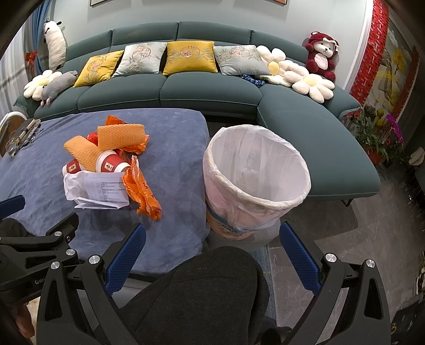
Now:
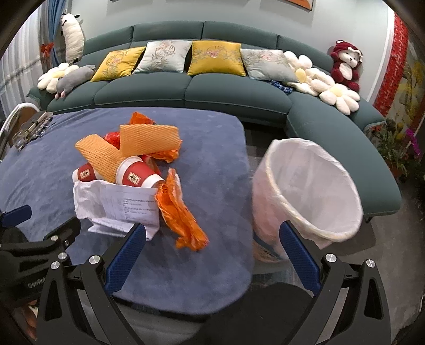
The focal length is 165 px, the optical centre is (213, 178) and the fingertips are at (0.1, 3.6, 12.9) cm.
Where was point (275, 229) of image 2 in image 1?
[222, 202]
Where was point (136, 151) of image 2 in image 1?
[111, 146]
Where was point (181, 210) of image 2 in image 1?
[139, 185]
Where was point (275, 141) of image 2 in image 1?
[222, 128]
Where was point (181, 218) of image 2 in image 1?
[138, 190]
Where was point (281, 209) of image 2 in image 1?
[217, 181]
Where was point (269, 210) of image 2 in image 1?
[212, 184]
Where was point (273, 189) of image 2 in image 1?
[211, 165]
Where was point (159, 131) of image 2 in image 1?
[128, 129]
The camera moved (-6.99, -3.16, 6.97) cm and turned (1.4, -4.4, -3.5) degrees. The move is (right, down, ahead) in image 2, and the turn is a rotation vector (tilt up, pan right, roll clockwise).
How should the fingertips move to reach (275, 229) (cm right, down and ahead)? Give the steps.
Match in image 1: (222, 202)
Lens distortion: too large to triangulate
Estimated depth ≈ 27.2 cm
Right of the camera ≈ 11.0 cm
Down from the camera ≈ 9.2 cm
Offset = (right, down, depth) - fingertips = (11.0, 9.2, 27.2) - (0.1, 3.6, 12.9) = (10.9, 5.6, 14.3) cm
Between the fingers? no
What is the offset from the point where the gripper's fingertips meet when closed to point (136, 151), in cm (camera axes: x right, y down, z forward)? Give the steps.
Match in image 1: (111, 146)
Lens distortion: too large to triangulate
Estimated depth ≈ 29.4 cm
Right of the camera ≈ -15.0 cm
Down from the camera ≈ -5.4 cm
Offset = (right, down, depth) - fingertips = (-15.0, -5.4, 29.4) - (0.1, 3.6, 12.9) = (-15.1, -9.0, 16.5) cm
Between the fingers? no
